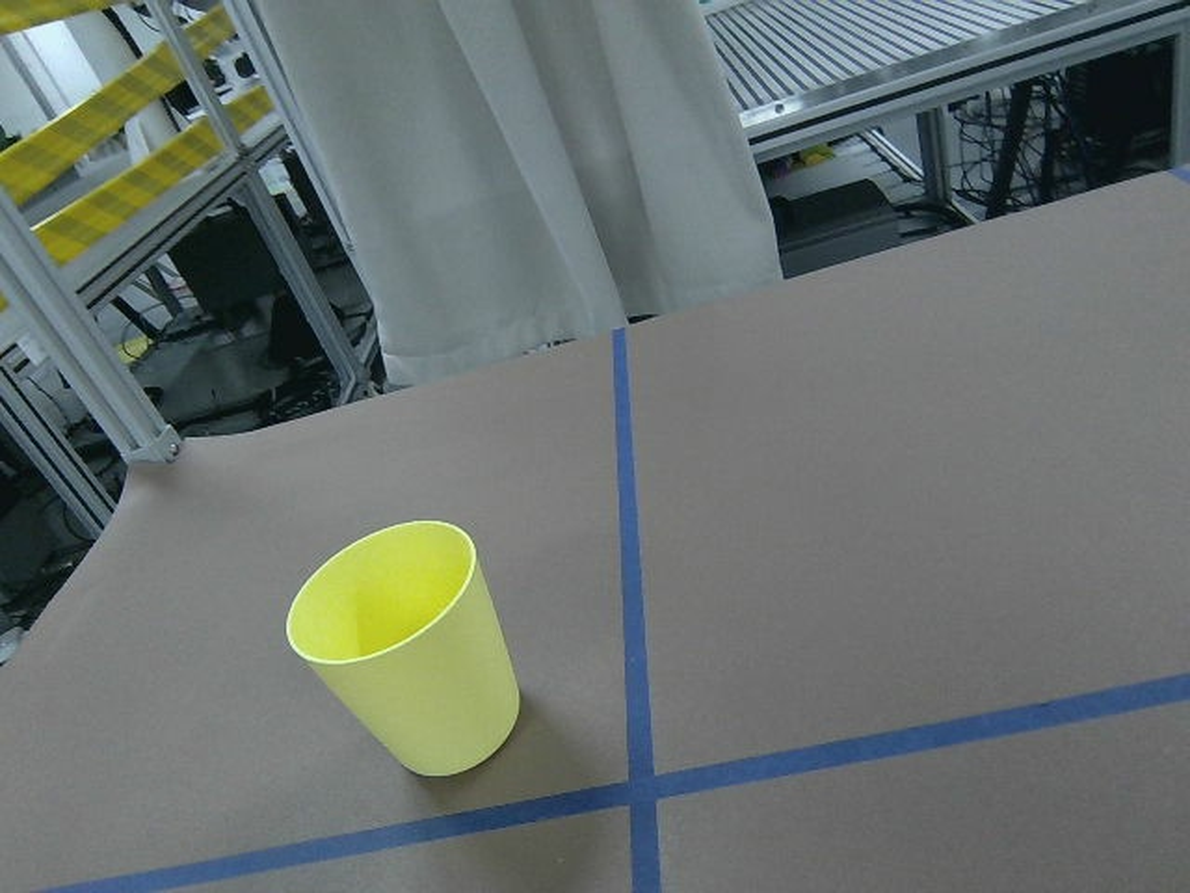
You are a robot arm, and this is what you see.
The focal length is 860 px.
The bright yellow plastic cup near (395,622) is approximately 7 centimetres in width.
